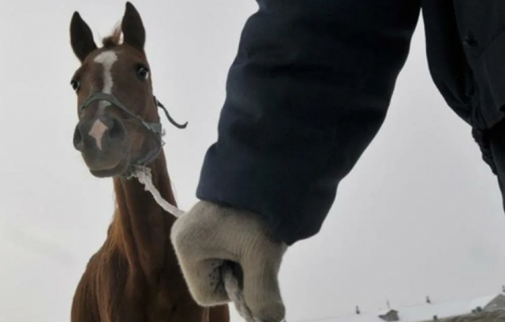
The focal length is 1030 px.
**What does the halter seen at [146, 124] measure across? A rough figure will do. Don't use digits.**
Twenty-eight centimetres.

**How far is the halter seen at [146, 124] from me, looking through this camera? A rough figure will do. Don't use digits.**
Three hundred eighty centimetres.

